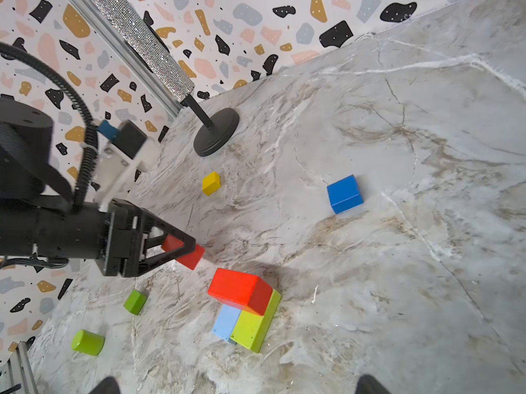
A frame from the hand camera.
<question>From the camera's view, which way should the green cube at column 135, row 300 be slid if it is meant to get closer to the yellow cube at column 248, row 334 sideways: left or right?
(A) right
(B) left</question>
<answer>(A)</answer>
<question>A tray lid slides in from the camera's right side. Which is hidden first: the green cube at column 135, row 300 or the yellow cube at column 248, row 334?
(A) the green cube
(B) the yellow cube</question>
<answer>(B)</answer>
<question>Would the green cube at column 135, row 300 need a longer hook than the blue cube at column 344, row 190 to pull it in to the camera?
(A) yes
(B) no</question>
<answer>(A)</answer>
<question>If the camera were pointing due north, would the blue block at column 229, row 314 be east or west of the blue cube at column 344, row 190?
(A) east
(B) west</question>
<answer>(B)</answer>
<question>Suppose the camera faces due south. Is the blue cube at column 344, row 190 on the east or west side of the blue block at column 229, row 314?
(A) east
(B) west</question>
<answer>(B)</answer>
